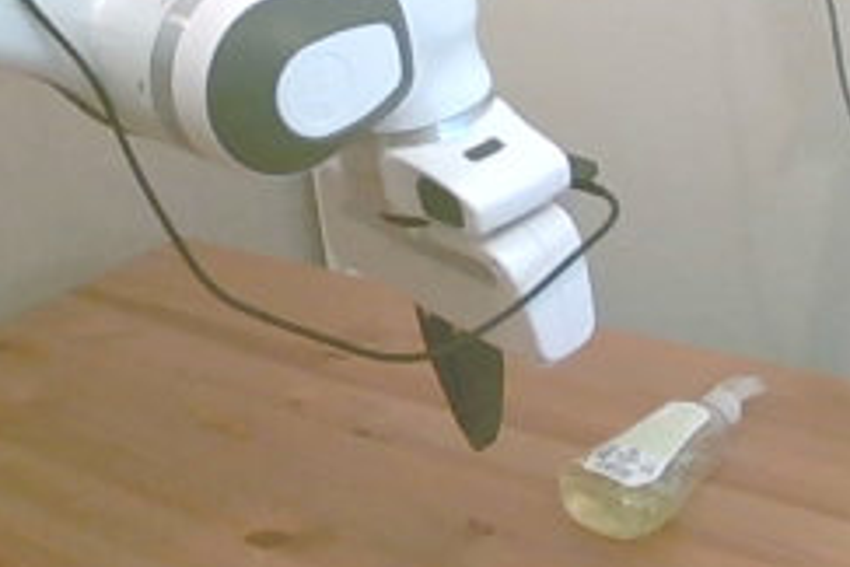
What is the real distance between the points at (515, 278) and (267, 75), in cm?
16.2
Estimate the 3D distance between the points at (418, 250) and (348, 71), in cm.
15.7
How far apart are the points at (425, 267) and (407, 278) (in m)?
0.024
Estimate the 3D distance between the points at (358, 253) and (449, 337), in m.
0.076
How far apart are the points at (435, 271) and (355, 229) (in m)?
0.076
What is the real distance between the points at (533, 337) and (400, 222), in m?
0.095
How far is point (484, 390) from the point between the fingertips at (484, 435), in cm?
4.2
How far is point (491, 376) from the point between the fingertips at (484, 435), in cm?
4.9
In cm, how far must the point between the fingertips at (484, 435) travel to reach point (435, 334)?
7.3
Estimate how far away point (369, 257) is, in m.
0.791
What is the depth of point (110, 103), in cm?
67.8
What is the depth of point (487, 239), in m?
0.663
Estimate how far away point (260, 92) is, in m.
0.598
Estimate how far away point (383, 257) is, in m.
0.777
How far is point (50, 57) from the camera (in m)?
0.667
